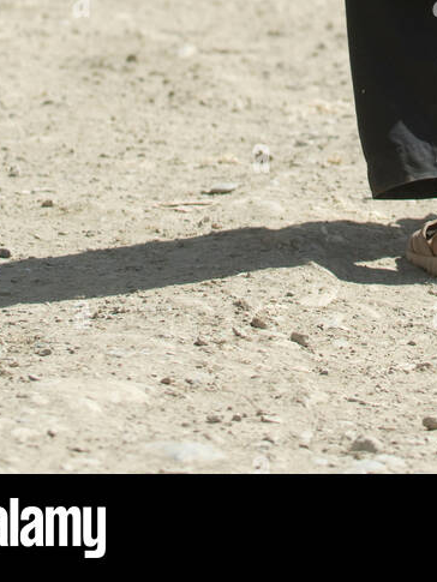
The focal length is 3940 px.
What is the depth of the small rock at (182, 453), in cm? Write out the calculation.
Opposite edges: (152, 457), (225, 454)
Physical size ≈ 8.5 cm
Size in pixels = sqrt((225 - 152)^2 + (457 - 454)^2) = 73 px
Distance from the camera = focal length * physical size / size in pixels = 3940 * 8.5 / 73 = 458.8 cm
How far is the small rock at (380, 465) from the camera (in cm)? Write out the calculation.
Opposite edges: (344, 467), (408, 467)
Physical size ≈ 7.2 cm
Size in pixels = 408 - 344 = 64 px
Distance from the camera = focal length * physical size / size in pixels = 3940 * 7.2 / 64 = 443.2 cm
